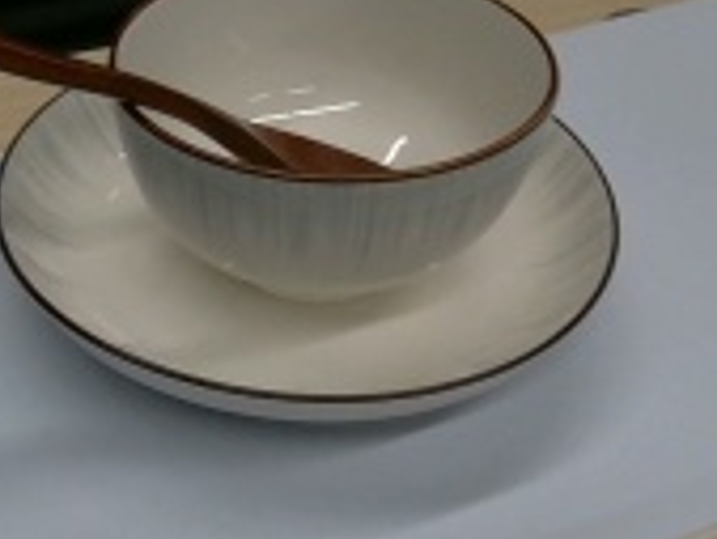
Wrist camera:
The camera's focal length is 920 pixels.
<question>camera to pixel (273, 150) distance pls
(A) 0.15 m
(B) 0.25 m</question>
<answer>B</answer>
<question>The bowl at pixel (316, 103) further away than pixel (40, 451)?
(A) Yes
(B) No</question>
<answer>A</answer>
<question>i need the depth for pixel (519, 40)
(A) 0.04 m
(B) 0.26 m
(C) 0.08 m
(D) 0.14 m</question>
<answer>B</answer>
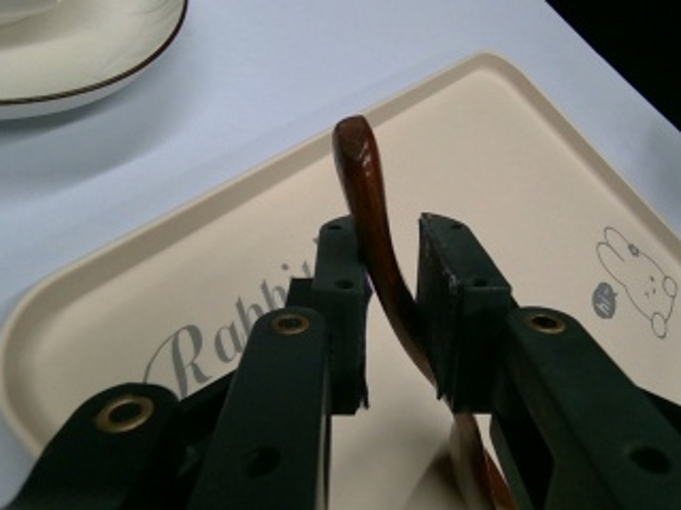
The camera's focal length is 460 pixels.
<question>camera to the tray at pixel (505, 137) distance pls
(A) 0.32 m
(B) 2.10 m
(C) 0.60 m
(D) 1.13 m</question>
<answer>A</answer>
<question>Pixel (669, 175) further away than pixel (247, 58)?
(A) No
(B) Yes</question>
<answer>B</answer>
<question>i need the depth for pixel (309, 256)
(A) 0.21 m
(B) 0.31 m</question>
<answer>A</answer>
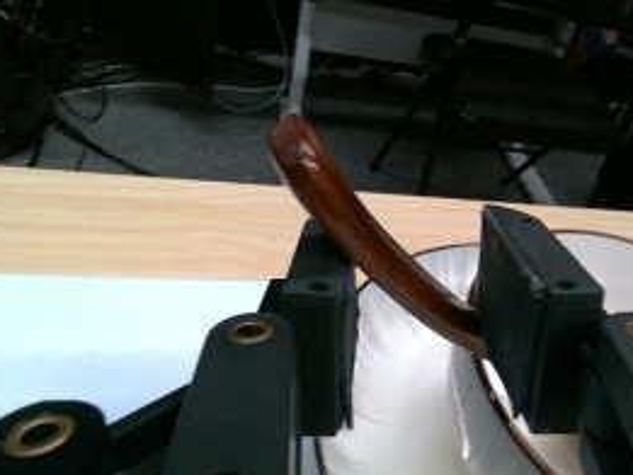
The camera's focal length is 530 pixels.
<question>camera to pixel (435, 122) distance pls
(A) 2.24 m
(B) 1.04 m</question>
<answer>B</answer>
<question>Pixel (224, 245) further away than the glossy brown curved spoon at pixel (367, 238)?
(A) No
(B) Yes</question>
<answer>B</answer>
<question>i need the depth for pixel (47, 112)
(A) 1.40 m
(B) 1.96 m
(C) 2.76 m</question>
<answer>A</answer>
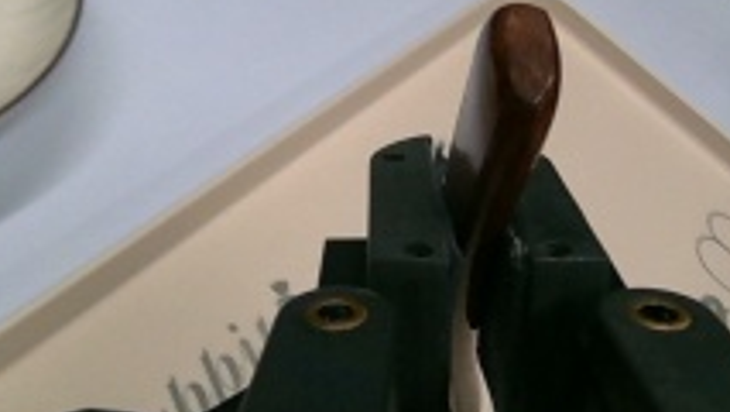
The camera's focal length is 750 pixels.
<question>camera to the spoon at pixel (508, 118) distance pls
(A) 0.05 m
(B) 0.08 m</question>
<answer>B</answer>
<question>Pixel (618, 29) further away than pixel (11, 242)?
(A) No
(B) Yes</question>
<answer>B</answer>
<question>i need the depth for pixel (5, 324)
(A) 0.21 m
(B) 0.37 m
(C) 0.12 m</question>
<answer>A</answer>
